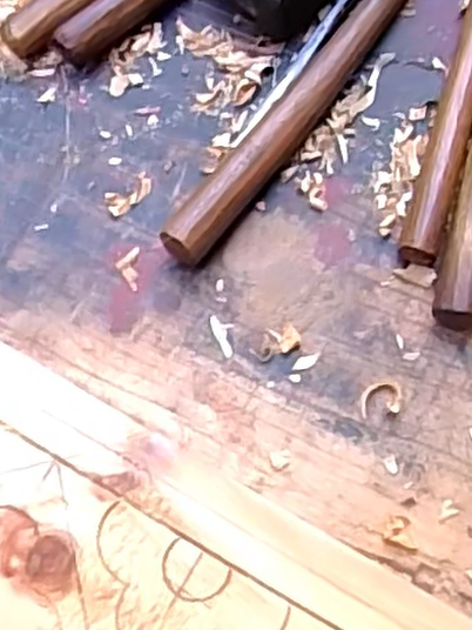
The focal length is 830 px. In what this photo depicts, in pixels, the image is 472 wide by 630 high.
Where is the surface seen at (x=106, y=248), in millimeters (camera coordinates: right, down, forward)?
(-50, -26, 326)

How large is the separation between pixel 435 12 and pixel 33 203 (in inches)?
7.44

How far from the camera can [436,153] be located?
0.315 meters

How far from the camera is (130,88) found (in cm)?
34.9

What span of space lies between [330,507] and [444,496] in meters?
0.039

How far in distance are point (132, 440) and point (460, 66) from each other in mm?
194

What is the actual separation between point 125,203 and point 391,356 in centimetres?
12.0

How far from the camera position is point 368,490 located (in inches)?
11.45

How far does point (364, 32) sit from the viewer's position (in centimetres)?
33.8

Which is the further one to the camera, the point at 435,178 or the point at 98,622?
the point at 435,178

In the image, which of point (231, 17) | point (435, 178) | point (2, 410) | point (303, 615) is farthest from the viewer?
point (231, 17)

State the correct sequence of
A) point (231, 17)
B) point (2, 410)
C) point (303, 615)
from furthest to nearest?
point (231, 17) > point (2, 410) > point (303, 615)

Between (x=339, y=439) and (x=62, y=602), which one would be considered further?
(x=339, y=439)

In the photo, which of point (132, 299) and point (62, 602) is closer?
point (62, 602)

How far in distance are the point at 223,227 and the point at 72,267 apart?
0.061 m

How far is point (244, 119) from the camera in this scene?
33.7 centimetres

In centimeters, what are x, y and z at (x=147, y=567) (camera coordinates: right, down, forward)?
(-2.6, 7.5, 26.1)

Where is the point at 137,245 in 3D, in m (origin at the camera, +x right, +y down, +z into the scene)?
(-0.038, -0.027, 0.325)

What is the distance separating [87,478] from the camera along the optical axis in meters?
0.271

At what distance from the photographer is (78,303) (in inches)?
12.59

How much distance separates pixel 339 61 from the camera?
1.088 ft

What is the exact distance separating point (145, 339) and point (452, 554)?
0.131 meters

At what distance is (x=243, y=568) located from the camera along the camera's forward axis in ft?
0.851
